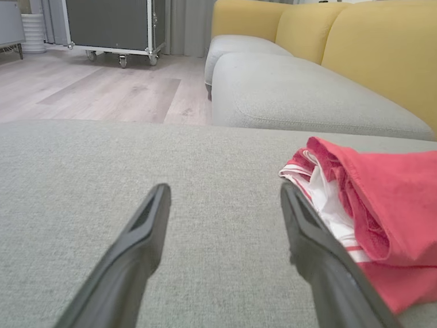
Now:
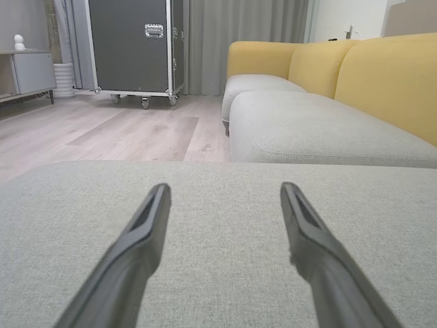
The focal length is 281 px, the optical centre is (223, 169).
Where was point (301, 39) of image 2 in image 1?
[290, 0]
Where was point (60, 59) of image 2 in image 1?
[29, 9]
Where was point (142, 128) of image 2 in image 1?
[120, 88]
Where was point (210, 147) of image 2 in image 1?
[192, 111]
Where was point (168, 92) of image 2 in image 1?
[148, 51]
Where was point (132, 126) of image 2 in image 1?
[109, 86]
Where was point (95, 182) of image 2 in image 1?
[54, 143]
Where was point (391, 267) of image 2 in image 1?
hidden
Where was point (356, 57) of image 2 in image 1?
[346, 21]
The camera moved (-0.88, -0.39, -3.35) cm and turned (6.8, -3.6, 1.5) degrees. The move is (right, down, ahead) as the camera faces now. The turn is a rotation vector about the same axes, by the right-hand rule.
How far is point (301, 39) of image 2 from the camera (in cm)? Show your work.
Same point in image 1: (290, 0)
Lens distortion: small
Without the rotation = (290, 0) rotated by (-6.8, 3.6, -1.5) degrees = (300, 39)
Shift in x = 300 - 301 = -1 px, too small to triangulate
Estimated depth: about 348.5 cm
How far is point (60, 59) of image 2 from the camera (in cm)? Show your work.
Same point in image 1: (29, 9)
Lens distortion: too large to triangulate
Estimated depth: about 301.2 cm
